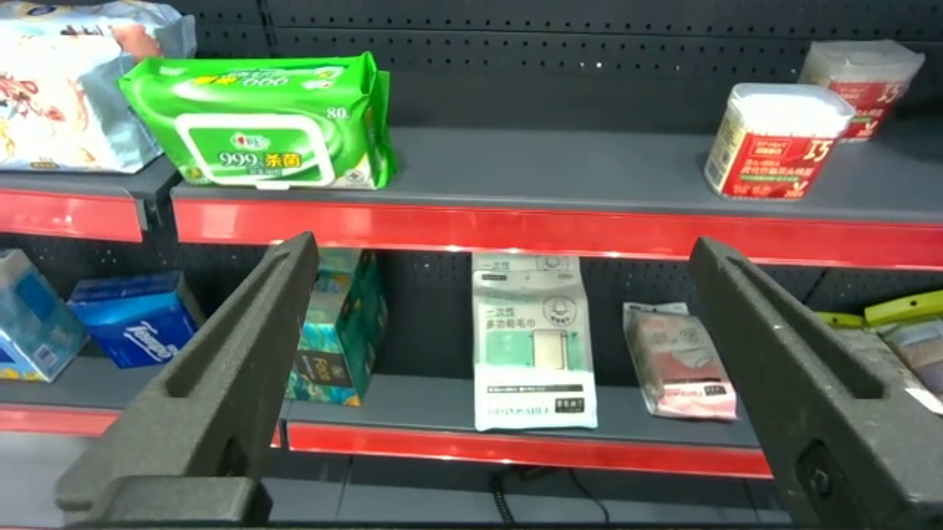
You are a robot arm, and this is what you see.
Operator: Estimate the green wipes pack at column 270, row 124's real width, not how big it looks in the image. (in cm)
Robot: Probably around 10 cm.
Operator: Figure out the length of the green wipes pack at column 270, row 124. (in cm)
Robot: About 19 cm.
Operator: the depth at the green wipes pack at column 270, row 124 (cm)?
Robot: About 37 cm from the camera.
